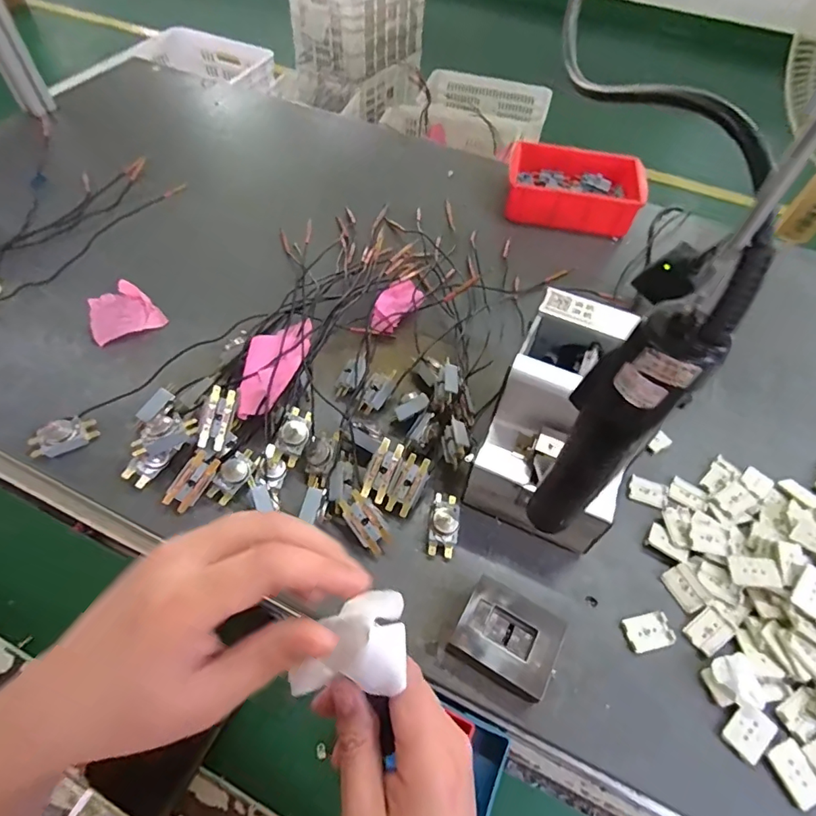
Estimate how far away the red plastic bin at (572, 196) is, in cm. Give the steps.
Edge pixels: (508, 178), (647, 200)
Actual span ~ 22.4 cm
Apparent span = sqrt((647 - 508)**2 + (200 - 178)**2) = 141 px
Focal length ~ 490 px
Distance = focal length * actual span / apparent span = 490 * 22.4 / 141 = 77.8 cm
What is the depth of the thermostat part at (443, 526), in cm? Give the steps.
Edge pixels: (453, 495), (445, 559)
Actual span ~ 6.2 cm
Apparent span = sqrt((453 - 445)**2 + (559 - 495)**2) = 64 px
Distance = focal length * actual span / apparent span = 490 * 6.2 / 64 = 47.5 cm
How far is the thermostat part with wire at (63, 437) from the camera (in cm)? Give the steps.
Edge pixels: (29, 449), (96, 423)
Actual span ~ 7.4 cm
Apparent span = sqrt((96 - 29)**2 + (449 - 423)**2) = 72 px
Distance = focal length * actual span / apparent span = 490 * 7.4 / 72 = 50.4 cm
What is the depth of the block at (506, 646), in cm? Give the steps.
Edge pixels: (463, 610), (554, 665)
Actual span ~ 8.9 cm
Apparent span = sqrt((554 - 463)**2 + (665 - 610)**2) = 106 px
Distance = focal length * actual span / apparent span = 490 * 8.9 / 106 = 41.1 cm
